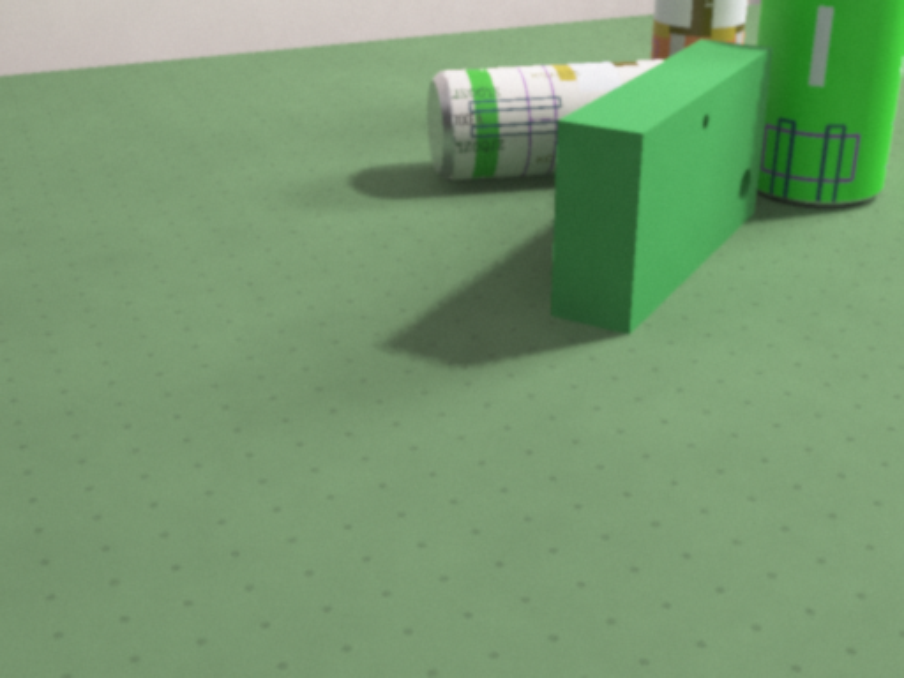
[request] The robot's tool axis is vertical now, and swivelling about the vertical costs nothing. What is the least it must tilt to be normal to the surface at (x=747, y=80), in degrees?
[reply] 90°
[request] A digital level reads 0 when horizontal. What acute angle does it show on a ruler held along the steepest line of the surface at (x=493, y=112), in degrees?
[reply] 61°
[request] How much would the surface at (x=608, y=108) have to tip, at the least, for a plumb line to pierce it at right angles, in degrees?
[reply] 0°
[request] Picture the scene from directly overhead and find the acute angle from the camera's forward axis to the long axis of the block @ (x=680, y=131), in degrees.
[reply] 30°
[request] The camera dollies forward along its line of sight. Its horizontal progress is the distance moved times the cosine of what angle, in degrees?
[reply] 26°
